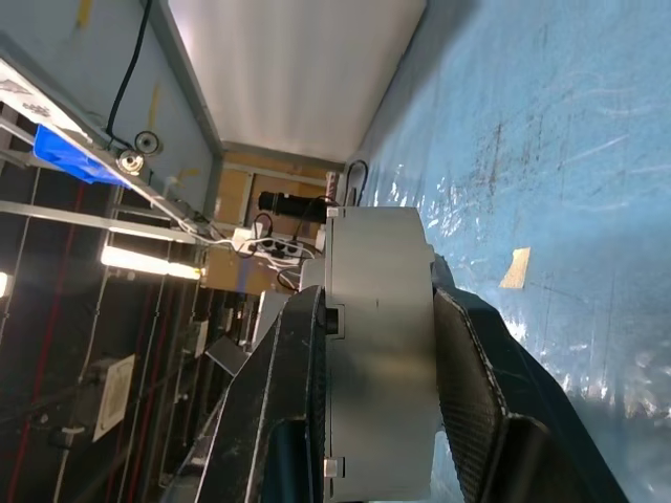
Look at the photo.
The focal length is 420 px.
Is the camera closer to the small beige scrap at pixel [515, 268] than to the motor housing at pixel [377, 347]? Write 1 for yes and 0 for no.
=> 0
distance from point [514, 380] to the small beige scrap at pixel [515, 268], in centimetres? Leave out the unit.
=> 19.4
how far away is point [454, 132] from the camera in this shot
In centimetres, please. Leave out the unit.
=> 38.6
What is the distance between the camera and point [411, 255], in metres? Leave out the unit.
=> 0.100
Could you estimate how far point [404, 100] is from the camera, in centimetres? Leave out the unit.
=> 65.1
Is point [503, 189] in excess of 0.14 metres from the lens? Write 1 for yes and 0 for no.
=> 1
